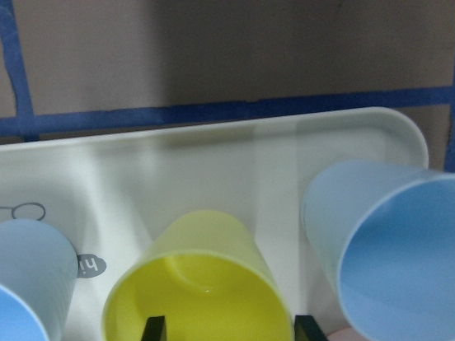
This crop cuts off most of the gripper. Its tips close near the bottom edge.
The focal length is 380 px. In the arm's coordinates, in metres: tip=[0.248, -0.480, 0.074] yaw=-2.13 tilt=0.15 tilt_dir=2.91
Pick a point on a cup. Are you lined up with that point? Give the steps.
Cup: at (204, 277)
Spot straight below the gripper: (216, 269)
Gap right in the picture ≈ -0.007 m
Gap up in the picture ≈ -0.006 m
Picture right, in the arm's axes = (cos(yaw), sin(yaw)) = (cos(-2.13), sin(-2.13)) = (-0.531, -0.848)
Picture up, in the arm's axes = (-sin(yaw), cos(yaw)) = (0.848, -0.531)
Move = gap right × picture right + gap up × picture up = -0.007 × (-0.531, -0.848) + (-0.006) × (0.848, -0.531) = (-0.001, 0.009) m
Goal = tip + move = (0.248, -0.480) + (-0.001, 0.009) = (0.247, -0.471) m
Distance to move = √((-0.001)² + 0.009²) = 0.009 m
Lined up (within 0.02 m)? 0.009 < 0.02, so yes
